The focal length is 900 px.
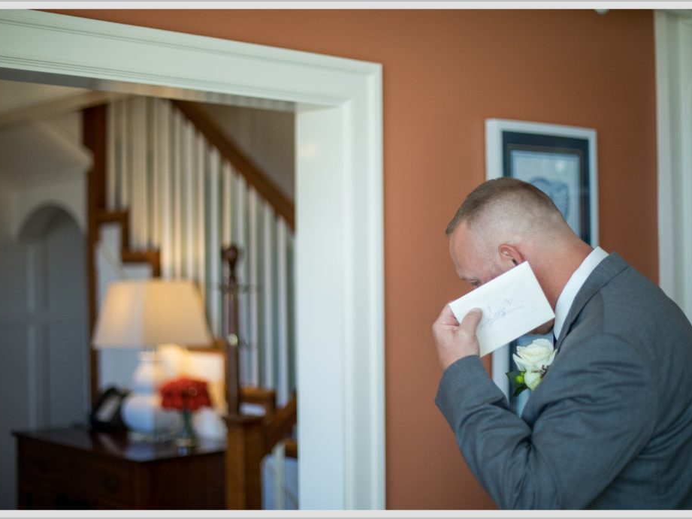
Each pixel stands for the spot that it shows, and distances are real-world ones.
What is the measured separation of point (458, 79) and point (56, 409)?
4.26 meters

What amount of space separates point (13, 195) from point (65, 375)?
1.29 meters

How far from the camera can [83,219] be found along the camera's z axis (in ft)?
18.5

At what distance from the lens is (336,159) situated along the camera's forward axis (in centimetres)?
280

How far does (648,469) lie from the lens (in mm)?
1802

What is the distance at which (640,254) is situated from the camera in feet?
11.2

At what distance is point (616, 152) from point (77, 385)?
14.1 ft

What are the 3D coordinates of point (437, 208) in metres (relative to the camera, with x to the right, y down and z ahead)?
(0.30, -0.17, 2.97)

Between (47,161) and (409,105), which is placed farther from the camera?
(47,161)

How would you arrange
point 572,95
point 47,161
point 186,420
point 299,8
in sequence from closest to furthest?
point 299,8 < point 572,95 < point 186,420 < point 47,161

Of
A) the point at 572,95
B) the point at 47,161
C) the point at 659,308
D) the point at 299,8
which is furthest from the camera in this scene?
the point at 47,161

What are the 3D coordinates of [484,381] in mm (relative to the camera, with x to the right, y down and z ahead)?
(280, 247, 1823)

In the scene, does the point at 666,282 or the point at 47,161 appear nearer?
the point at 666,282

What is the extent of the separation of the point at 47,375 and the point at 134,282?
194 cm

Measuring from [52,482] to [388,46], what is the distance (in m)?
2.93

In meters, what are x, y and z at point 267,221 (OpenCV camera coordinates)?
(-0.39, -0.19, 4.51)

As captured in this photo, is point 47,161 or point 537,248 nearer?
point 537,248

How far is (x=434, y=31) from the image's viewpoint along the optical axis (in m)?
2.99

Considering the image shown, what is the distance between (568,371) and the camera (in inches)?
67.4

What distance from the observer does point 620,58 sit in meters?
3.43

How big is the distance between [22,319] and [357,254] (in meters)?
4.07

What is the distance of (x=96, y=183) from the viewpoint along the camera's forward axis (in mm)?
5512

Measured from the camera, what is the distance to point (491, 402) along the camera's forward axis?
71.0 inches
